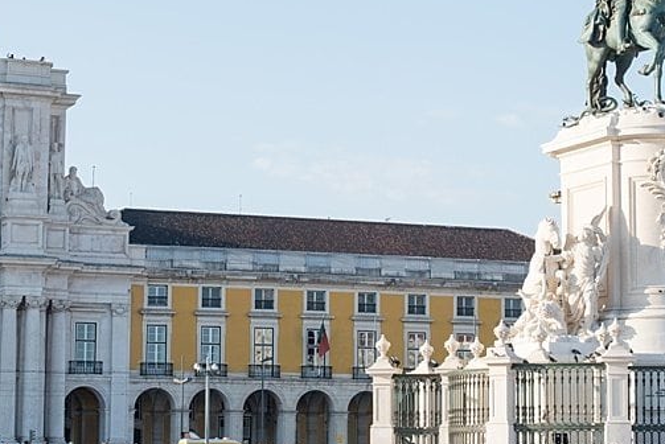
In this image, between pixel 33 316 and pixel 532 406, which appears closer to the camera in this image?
pixel 532 406

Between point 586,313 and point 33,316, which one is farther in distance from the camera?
point 33,316

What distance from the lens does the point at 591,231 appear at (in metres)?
31.0

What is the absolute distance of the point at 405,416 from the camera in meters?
34.7

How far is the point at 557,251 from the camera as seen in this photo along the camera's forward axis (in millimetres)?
31527

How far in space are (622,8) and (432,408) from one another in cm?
712

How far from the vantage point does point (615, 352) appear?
1159 inches

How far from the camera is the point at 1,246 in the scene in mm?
80076

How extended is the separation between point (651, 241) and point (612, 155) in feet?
4.82

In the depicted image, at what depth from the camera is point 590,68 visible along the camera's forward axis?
1295 inches

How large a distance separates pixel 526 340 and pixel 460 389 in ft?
5.47

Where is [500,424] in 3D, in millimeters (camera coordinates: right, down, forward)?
(2441, 2945, 30464)

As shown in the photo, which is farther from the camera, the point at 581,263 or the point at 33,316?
the point at 33,316

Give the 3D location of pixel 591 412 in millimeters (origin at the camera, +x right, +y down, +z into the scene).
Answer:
(3685, 2712, 29790)

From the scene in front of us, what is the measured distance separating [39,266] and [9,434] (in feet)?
21.2

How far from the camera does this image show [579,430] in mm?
29881

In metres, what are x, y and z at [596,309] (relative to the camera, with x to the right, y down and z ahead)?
(3.96, 1.32, 31.33)

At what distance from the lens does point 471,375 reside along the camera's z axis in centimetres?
3180

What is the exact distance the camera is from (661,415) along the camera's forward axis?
30352mm

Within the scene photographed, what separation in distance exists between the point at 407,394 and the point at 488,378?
147 inches

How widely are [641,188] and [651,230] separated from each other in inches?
25.9
